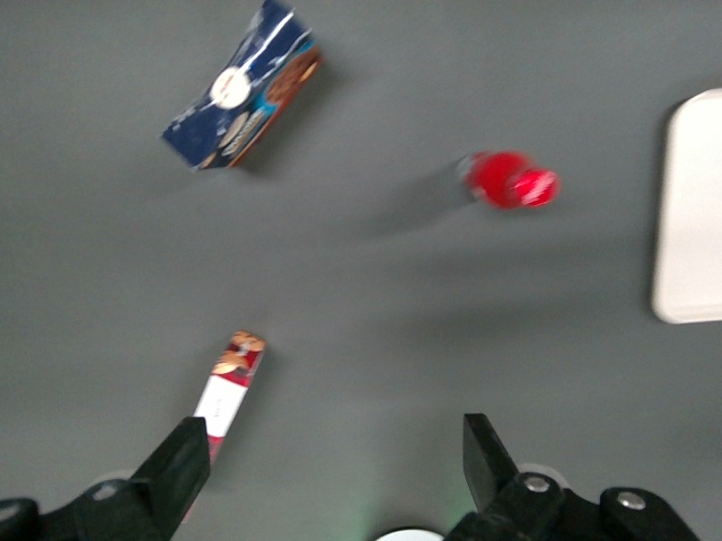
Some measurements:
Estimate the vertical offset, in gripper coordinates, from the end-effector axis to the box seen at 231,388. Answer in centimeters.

down 12.9 cm

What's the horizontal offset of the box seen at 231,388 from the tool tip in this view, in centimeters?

left 13.6 cm

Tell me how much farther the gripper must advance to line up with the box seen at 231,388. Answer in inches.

12.5 in

